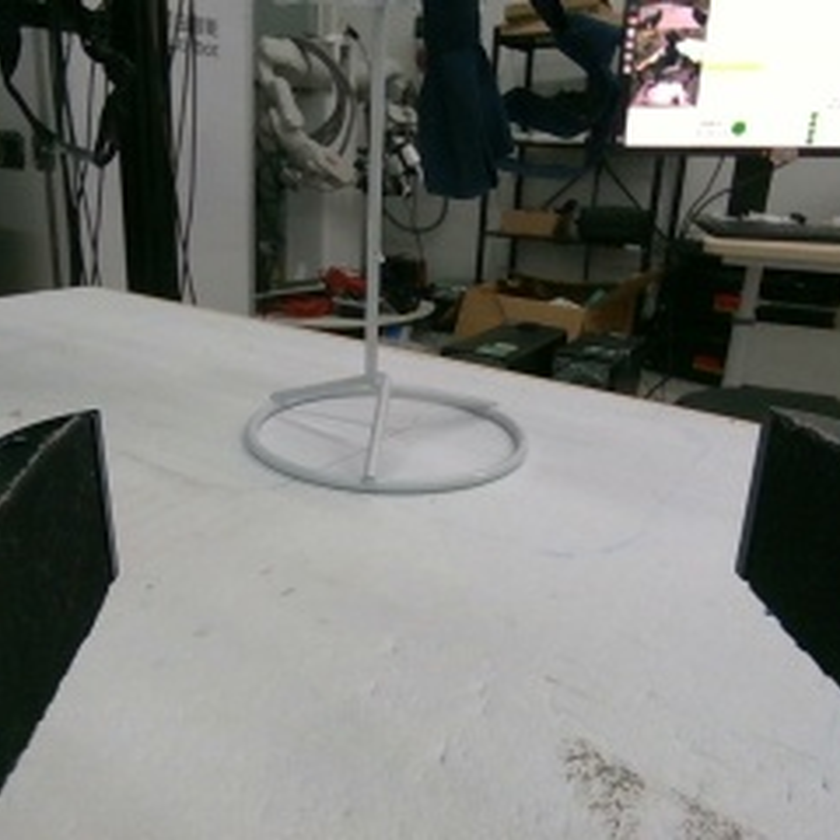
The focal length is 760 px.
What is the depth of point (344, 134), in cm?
299.0
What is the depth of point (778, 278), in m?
2.352
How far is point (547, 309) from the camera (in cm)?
256.3
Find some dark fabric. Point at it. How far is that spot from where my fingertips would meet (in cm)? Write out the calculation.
Where the fingertips would meet: pixel (407, 462), depth: about 11.2 cm
Dark fabric: pixel (463, 113), depth: about 26.2 cm
Forward = object depth - fingertip depth = 26.2 - 11.2 = 15.0 cm
Right of the fingertips: about 3.2 cm
Down from the fingertips: about -11.2 cm
Distance = sqrt(forward^2 + right^2 + down^2) = sqrt(15.0^2 + 3.2^2 + (-11.2)^2) = 19.0 cm
